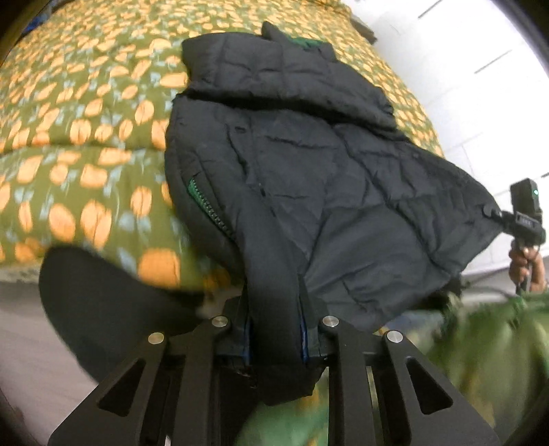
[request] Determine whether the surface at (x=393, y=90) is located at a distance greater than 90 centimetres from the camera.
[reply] No
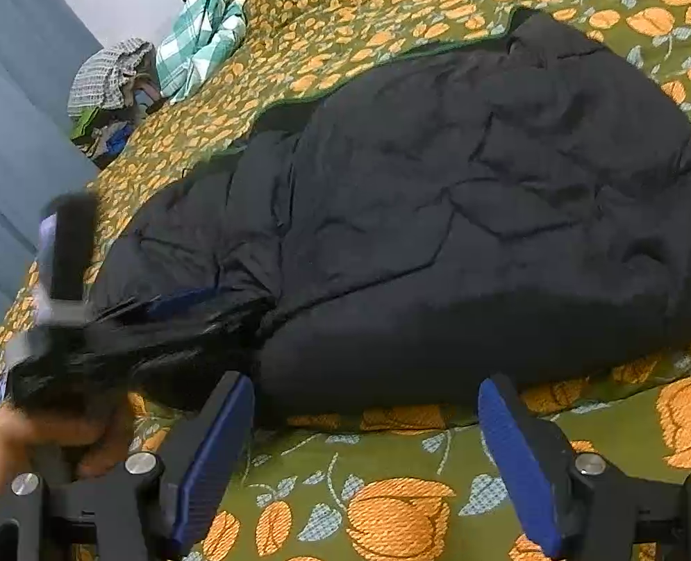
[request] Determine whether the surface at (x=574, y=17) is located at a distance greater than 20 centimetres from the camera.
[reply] Yes
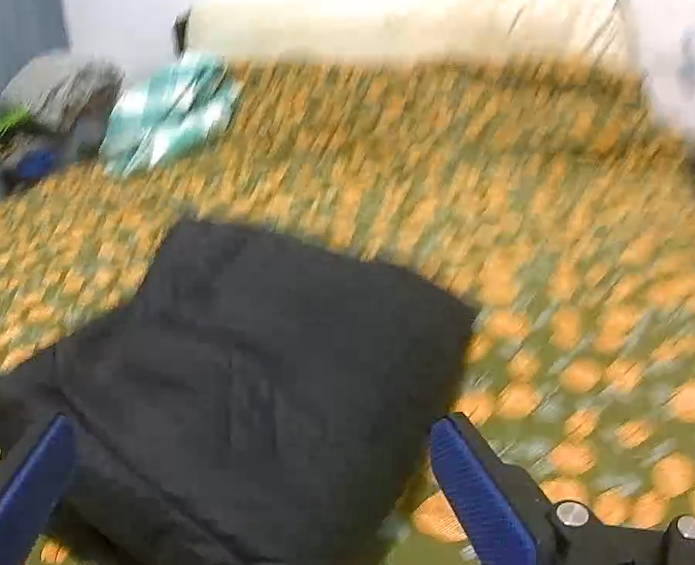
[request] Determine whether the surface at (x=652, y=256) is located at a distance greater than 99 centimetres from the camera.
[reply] No
